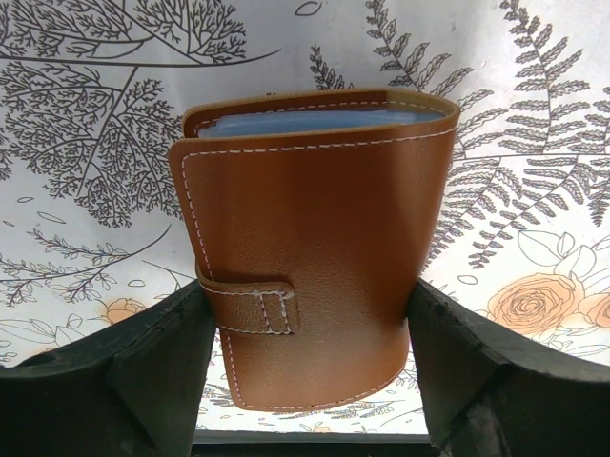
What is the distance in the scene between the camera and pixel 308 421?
0.231 meters

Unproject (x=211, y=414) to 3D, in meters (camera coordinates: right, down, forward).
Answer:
(-0.052, 0.103, 0.227)

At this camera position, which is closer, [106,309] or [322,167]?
[322,167]

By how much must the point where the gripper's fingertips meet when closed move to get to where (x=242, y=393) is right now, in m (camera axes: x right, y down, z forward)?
(-0.024, 0.038, -0.004)

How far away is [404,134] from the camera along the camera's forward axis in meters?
0.097

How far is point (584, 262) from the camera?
0.515ft

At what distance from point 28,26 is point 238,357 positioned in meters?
0.111

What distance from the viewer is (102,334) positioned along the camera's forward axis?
0.091 meters

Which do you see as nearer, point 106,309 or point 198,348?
point 198,348

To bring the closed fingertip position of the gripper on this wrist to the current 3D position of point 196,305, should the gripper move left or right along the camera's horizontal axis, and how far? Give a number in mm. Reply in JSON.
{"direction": "left", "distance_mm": 33}

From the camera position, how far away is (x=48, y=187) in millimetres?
139

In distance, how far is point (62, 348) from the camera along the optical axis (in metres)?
0.081

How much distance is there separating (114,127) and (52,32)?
2.8cm

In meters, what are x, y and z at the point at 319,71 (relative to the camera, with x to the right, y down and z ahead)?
(0.004, -0.044, 0.115)

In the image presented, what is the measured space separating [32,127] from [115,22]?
44mm

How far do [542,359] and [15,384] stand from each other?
0.265 ft

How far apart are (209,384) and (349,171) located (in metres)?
0.155

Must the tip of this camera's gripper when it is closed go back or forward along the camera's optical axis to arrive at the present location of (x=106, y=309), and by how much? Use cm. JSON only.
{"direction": "forward", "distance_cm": 2.6}

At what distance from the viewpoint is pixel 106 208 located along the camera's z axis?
14.3cm

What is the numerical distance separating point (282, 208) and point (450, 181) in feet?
0.208

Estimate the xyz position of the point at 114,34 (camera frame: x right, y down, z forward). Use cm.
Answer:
(-5.0, -5.1, 11.0)

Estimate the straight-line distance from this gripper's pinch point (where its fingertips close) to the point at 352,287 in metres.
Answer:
0.032

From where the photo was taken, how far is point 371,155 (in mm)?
98

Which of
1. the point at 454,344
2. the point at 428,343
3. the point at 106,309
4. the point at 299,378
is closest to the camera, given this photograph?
the point at 454,344

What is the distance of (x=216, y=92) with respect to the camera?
119mm

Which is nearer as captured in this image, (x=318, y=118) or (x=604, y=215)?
(x=318, y=118)

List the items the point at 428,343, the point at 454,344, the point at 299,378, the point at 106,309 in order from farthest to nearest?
the point at 106,309 → the point at 299,378 → the point at 428,343 → the point at 454,344
